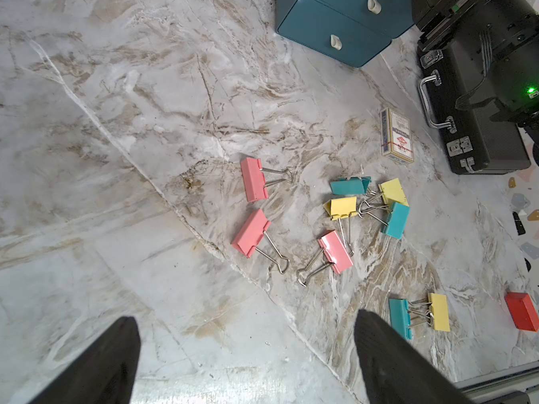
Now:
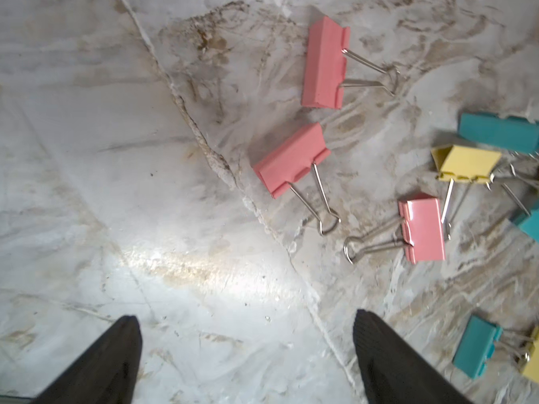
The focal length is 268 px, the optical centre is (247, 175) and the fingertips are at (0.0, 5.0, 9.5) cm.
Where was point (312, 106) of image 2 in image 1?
[254, 200]
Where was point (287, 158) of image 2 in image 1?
[249, 232]
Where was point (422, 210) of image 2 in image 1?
[330, 239]
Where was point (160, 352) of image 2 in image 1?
[204, 395]
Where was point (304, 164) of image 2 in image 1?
[259, 233]
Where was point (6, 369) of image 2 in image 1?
out of view
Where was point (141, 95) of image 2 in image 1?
[161, 221]
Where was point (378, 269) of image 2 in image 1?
[322, 286]
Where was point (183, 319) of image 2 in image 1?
[213, 362]
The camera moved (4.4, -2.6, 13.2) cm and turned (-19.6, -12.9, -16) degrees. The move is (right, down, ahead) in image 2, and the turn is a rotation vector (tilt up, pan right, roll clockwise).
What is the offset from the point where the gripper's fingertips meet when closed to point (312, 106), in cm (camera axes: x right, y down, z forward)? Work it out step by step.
Same point in image 1: (254, 200)
Lens distortion: small, but non-square pixels can throw off triangulation
Depth: about 18.5 cm
Right of the camera: about 4.5 cm
Down from the camera: about -4.4 cm
From the fingertips = (right, down, depth) - fingertips = (4.5, -4.4, 18.5) - (0.0, 5.0, 9.5) = (4.5, -9.4, 9.0) cm
Between the fingers? no
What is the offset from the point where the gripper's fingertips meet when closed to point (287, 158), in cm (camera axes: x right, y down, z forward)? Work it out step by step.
Same point in image 1: (249, 232)
Lens distortion: small, but non-square pixels can throw off triangulation
Depth: about 17.9 cm
Right of the camera = (x - centre x) * depth / focal length = (287 - 247) * 17.9 / 268 = 2.7 cm
Down from the camera = (y - centre y) * depth / focal length = (158 - 175) * 17.9 / 268 = -1.1 cm
From the fingertips = (right, down, depth) - fingertips = (2.7, -1.1, 17.9) - (0.0, 5.0, 9.5) = (2.7, -6.1, 8.4) cm
Between the fingers? no
